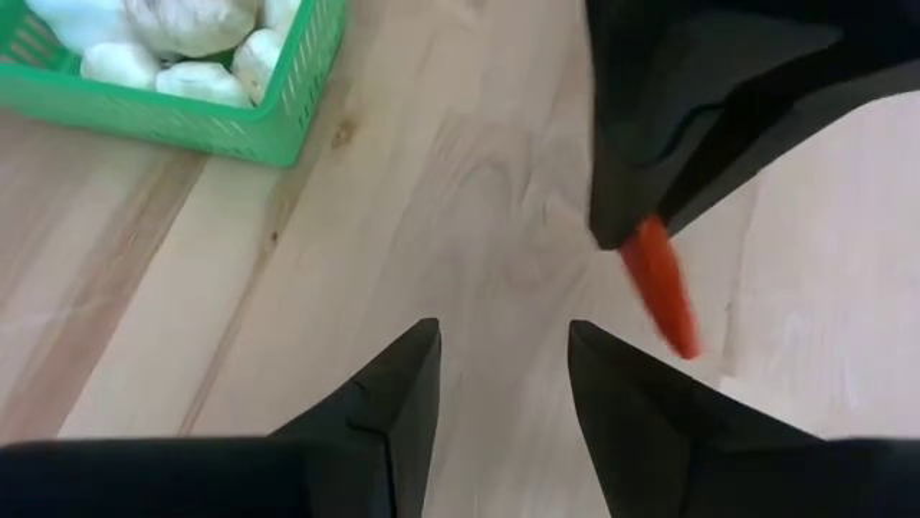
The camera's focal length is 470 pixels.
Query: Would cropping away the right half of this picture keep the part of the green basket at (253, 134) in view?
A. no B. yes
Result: B
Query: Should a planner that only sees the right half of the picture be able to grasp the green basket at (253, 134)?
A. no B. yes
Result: A
